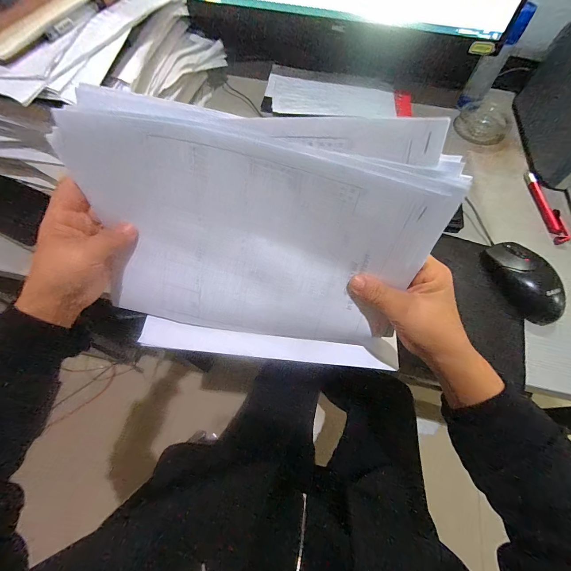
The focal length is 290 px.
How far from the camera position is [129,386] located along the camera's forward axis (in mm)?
1030

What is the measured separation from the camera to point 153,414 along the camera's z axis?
1.024m

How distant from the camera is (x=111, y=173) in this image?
0.254 metres

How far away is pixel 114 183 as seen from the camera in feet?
0.854

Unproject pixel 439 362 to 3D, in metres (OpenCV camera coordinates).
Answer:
(0.131, 0.066, 0.245)

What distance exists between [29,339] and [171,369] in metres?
0.848

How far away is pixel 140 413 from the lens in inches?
40.02

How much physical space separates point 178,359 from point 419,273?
3.376ft

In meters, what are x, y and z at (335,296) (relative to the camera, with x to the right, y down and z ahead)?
(0.049, 0.011, 0.284)

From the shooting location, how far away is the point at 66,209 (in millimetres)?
258

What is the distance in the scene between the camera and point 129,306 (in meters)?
0.334

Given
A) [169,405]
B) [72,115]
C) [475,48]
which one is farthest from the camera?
[169,405]

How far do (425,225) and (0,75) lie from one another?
17.71 inches

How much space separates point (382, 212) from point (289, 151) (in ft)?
0.272

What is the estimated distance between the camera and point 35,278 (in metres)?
0.255

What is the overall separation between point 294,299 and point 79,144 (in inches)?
8.97

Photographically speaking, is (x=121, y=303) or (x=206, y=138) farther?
(x=121, y=303)

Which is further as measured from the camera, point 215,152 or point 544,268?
point 544,268

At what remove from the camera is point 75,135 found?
0.231m

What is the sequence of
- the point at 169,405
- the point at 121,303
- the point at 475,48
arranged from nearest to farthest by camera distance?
the point at 121,303 < the point at 475,48 < the point at 169,405

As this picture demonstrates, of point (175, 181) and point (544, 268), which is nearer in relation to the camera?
point (175, 181)

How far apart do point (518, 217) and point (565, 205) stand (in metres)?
0.074

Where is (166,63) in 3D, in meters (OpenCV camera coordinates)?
(-0.179, -0.334, 0.435)
